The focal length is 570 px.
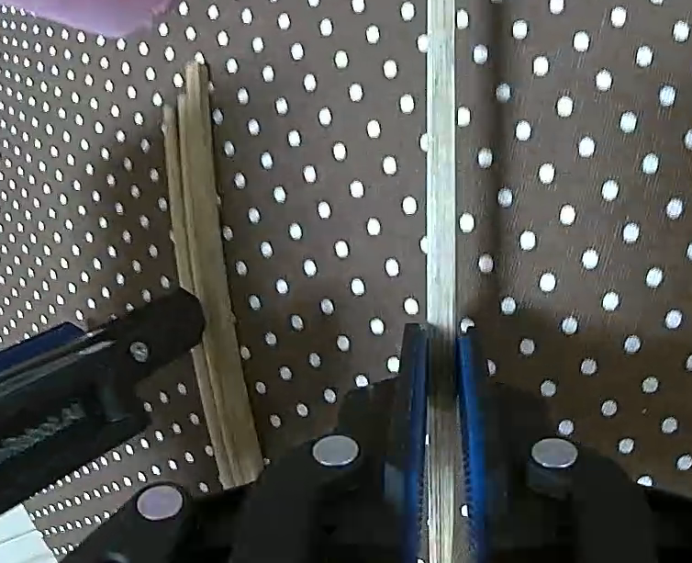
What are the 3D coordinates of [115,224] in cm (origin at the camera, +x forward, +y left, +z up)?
(19.8, 8.6, 1.9)

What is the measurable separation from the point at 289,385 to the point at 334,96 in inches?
3.27

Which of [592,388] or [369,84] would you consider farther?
[369,84]

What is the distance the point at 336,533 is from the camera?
0.235 ft

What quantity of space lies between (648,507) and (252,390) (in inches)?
5.06

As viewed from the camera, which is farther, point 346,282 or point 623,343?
point 346,282

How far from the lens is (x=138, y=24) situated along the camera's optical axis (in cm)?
18.4

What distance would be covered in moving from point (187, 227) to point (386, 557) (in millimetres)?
128

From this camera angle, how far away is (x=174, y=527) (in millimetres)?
68

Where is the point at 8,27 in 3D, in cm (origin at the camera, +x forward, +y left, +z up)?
(24.4, 18.9, 12.6)

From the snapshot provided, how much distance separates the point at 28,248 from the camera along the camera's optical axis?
9.20 inches

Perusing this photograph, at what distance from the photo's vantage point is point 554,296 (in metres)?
0.126

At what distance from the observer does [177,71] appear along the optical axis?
177 mm

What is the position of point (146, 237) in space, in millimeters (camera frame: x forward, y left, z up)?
(190, 70, 14)

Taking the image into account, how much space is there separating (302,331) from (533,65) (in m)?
0.095

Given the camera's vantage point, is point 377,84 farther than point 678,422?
Yes

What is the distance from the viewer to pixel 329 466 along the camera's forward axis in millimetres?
79

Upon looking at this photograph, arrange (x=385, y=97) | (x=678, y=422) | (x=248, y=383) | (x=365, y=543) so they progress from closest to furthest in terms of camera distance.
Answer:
(x=365, y=543), (x=678, y=422), (x=385, y=97), (x=248, y=383)

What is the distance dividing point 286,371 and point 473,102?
3.66 inches

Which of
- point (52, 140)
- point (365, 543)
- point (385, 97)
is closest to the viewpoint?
point (365, 543)

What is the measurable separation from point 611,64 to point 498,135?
0.032 metres

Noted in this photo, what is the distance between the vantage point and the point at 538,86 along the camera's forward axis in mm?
122

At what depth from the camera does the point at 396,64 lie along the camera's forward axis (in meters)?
0.140
